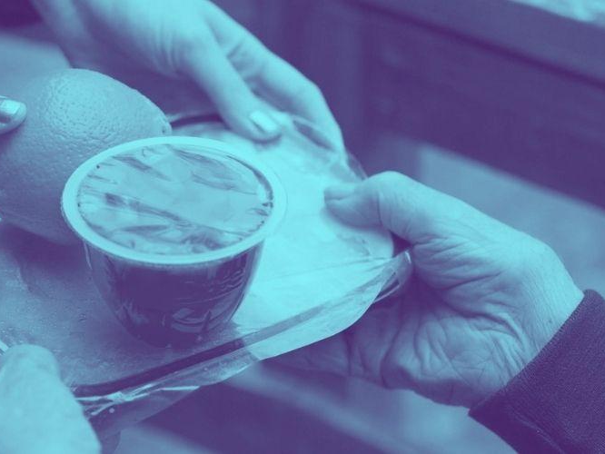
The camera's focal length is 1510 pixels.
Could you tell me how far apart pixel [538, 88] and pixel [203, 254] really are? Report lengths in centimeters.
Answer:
Approximately 38.8 cm
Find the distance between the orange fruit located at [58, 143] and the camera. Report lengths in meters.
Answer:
Approximately 0.632 m
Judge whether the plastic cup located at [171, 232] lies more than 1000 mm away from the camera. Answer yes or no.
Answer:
No
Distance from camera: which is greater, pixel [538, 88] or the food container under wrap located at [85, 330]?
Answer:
Pixel [538, 88]
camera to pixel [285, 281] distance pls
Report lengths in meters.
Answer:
Approximately 0.672 m
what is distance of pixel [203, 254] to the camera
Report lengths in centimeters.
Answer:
Approximately 57.8 cm
